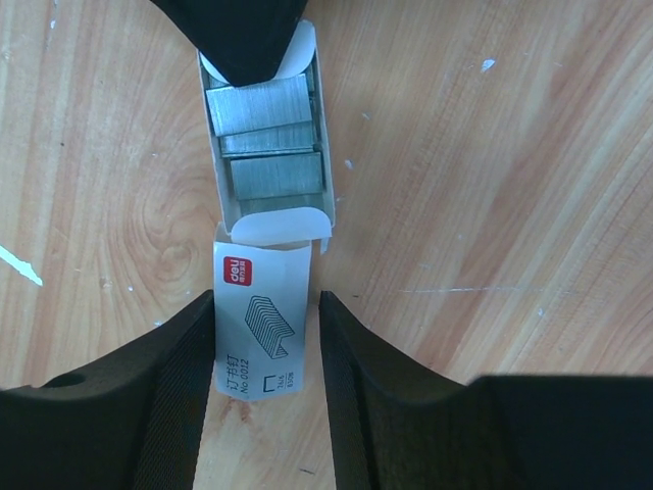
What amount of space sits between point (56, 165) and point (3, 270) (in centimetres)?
4.3

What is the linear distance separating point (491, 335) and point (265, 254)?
93 millimetres

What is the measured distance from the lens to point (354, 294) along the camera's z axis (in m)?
0.154

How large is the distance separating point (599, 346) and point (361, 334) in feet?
0.387

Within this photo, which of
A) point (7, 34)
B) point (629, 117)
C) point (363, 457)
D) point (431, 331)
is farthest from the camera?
point (431, 331)

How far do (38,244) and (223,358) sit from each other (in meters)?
0.072

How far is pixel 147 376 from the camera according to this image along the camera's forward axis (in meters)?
0.074

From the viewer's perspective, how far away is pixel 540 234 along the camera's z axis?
0.152 metres

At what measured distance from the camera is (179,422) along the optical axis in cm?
8.9

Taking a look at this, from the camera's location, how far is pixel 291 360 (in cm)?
13.7

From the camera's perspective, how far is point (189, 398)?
0.321 feet

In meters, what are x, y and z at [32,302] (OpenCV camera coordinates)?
(-0.102, 0.020, 0.143)

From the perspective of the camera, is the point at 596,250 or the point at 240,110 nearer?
the point at 240,110

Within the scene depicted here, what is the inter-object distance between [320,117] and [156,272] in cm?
7.5

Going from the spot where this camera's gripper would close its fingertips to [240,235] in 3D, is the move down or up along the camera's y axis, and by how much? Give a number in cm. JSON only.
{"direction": "up", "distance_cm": 2.1}

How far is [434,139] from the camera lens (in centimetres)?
13.6

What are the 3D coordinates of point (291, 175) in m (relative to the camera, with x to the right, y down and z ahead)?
(-0.010, -0.019, 0.121)

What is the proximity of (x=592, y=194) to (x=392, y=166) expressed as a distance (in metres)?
0.066

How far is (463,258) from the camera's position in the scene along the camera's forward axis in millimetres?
153

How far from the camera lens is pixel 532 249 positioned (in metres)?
0.154

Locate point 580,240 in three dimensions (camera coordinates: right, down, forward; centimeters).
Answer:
(8.4, -0.2, 15.5)

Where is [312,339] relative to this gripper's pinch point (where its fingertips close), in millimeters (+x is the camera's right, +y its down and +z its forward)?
(15, 16, 12)

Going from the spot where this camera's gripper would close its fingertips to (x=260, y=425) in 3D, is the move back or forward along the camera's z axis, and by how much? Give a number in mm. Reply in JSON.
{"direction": "forward", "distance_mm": 26}

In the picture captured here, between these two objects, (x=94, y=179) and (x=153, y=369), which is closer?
(x=153, y=369)

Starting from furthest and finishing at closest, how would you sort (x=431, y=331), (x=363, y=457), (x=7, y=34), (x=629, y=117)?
(x=431, y=331) > (x=629, y=117) > (x=7, y=34) > (x=363, y=457)

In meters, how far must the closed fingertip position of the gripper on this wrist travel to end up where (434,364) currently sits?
0.069

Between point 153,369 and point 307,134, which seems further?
point 307,134
